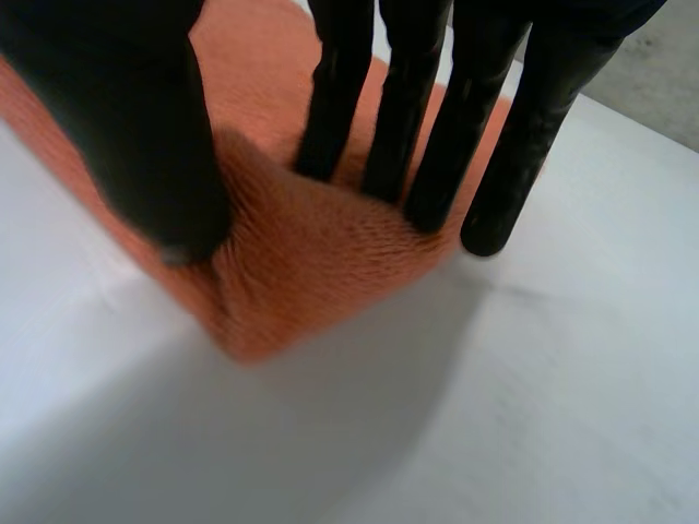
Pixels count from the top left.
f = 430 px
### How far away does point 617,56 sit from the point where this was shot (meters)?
0.522 m

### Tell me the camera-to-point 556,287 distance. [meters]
0.186 m

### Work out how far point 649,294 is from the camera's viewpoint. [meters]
0.207 m

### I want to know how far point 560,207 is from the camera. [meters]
0.247 m

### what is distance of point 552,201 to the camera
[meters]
0.251 m

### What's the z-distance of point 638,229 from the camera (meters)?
0.261 m

